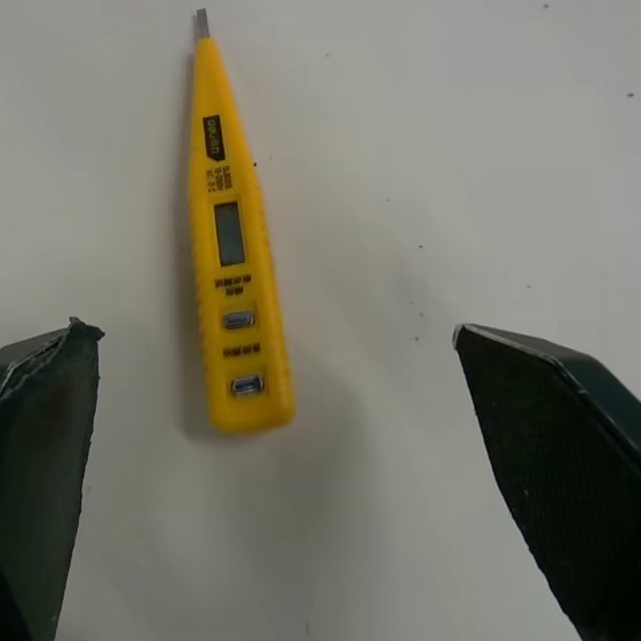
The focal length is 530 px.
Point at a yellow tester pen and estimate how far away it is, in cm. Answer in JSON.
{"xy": [249, 383], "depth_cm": 10.8}
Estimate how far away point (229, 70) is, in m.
0.140
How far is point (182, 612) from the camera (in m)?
0.098
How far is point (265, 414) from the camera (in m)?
0.107
